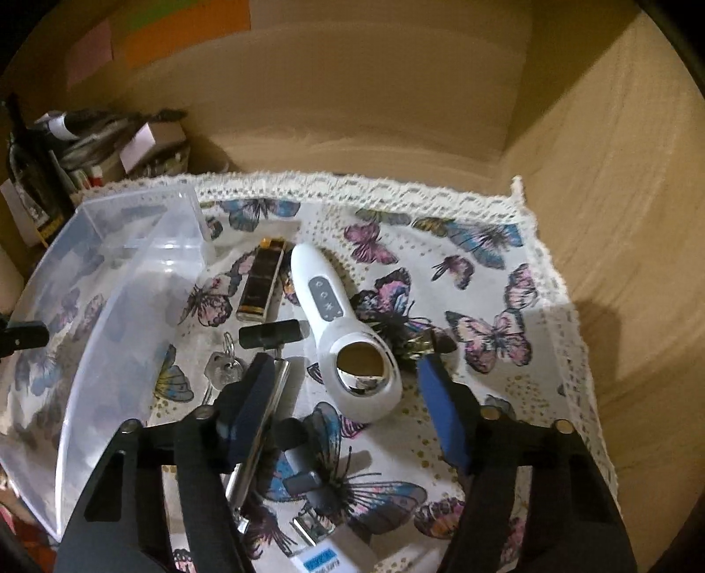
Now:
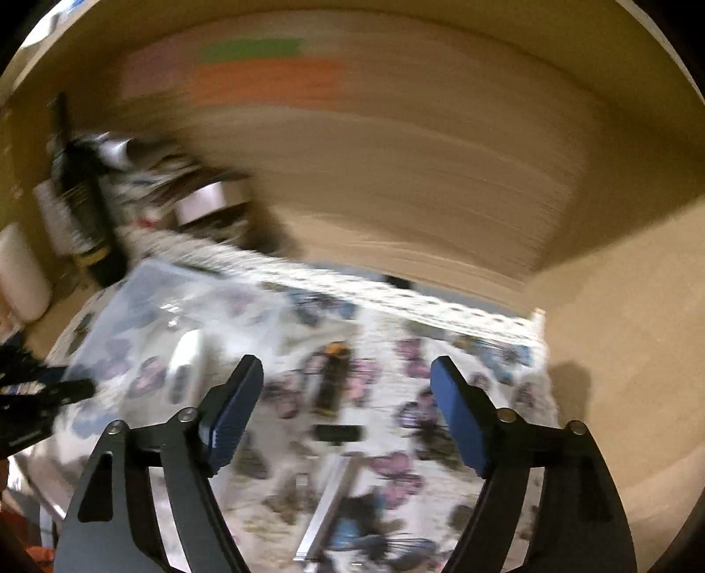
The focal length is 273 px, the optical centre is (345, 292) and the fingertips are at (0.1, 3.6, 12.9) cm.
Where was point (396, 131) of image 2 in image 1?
[309, 29]
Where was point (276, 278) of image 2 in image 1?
[211, 196]
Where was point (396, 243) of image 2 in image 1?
[341, 142]
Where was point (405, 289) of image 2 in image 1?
[352, 176]
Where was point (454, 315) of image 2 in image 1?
[414, 197]
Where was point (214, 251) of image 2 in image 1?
[145, 183]
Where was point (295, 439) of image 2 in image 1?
[223, 348]
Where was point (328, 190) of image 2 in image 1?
[257, 103]
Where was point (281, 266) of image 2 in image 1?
[214, 183]
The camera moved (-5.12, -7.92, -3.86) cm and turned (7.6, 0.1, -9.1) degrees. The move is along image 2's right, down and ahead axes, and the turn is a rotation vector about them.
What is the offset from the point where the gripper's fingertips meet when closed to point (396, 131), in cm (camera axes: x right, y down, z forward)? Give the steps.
Same point in image 1: (309, 29)
Lens distortion: too large to triangulate
Depth ≈ 26.6 cm
Right of the camera ≈ 5.8 cm
Down from the camera ≈ -18.2 cm
From the fingertips = (right, down, depth) − fingertips = (5.8, -18.2, 26.6) − (0.1, 3.6, 12.9) = (5.7, -21.8, 13.7) cm
If I closed now, would that point be between the fingertips? no
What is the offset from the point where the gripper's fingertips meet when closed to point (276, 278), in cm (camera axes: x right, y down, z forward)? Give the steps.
Same point in image 1: (211, 196)
Lens distortion: too large to triangulate
Depth ≈ 32.6 cm
Right of the camera ≈ -8.5 cm
Down from the camera ≈ -1.6 cm
From the fingertips = (right, down, depth) − fingertips = (-8.5, -1.6, 32.6) − (0.1, 3.6, 12.9) = (-8.6, -5.2, 19.7) cm
If I closed now, would that point be between the fingertips? no
